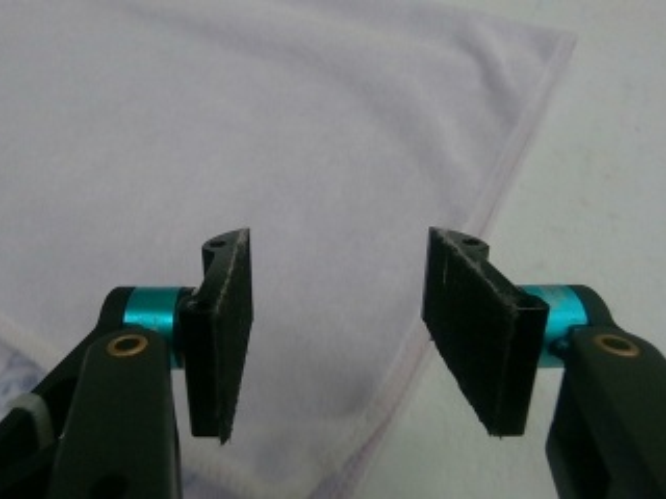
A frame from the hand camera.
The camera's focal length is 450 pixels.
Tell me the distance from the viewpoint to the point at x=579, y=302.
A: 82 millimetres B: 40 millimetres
A: 82 millimetres
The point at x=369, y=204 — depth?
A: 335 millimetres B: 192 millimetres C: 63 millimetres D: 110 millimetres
B: 192 millimetres
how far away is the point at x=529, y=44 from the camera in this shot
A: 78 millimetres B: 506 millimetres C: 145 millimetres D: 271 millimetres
D: 271 millimetres
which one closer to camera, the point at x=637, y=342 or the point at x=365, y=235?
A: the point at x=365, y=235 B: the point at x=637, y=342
B: the point at x=637, y=342
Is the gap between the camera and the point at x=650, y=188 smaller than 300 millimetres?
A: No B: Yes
B: Yes
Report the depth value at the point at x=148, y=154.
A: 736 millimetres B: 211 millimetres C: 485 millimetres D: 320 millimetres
B: 211 millimetres
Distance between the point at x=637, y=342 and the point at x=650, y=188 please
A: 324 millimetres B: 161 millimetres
B: 161 millimetres
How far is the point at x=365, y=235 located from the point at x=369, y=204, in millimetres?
17 millimetres
